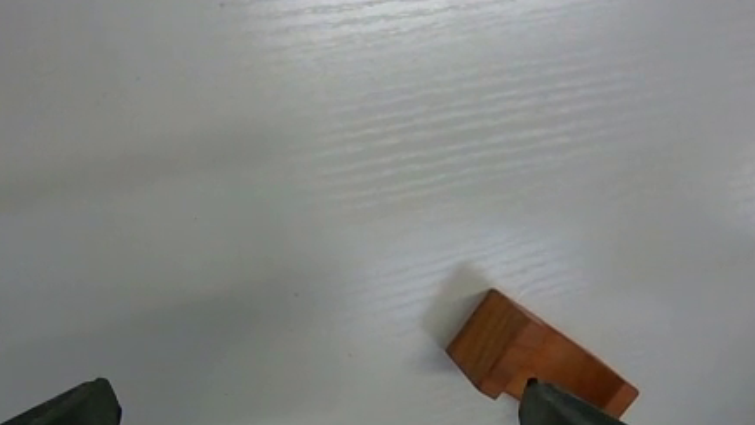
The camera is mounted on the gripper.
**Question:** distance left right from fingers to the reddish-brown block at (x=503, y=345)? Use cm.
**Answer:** 5.9 centimeters right.

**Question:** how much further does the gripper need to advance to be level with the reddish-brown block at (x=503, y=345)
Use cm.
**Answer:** ~5.3 centimeters.

